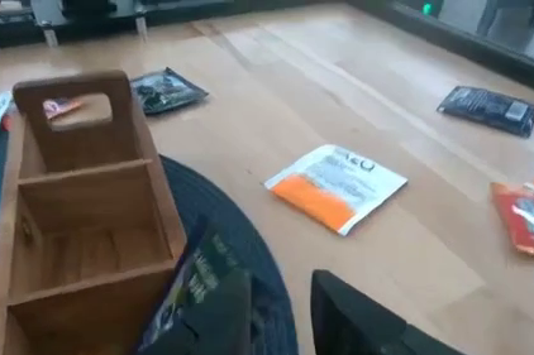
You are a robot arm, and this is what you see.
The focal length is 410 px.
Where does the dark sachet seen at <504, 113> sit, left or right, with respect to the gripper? Right.
